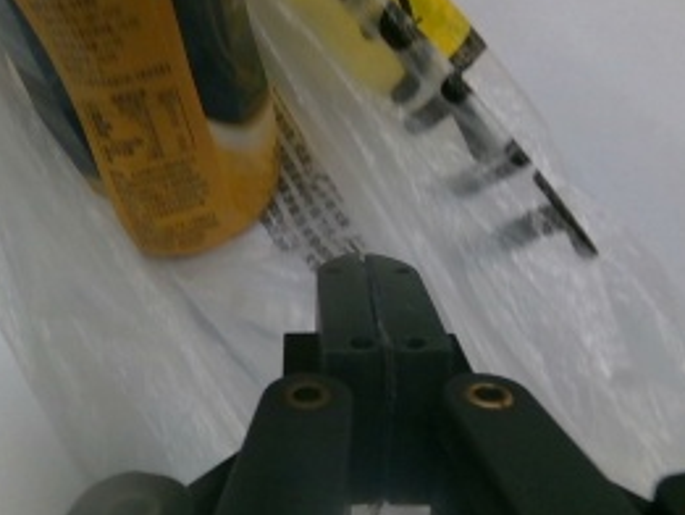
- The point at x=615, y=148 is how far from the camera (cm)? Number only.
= 19.1
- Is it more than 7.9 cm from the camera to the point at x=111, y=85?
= Yes
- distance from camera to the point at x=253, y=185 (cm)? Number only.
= 14.6
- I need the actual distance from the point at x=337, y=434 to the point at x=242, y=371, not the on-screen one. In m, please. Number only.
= 0.086
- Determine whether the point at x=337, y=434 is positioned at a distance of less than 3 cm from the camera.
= No
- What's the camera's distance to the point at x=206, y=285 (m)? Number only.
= 0.155
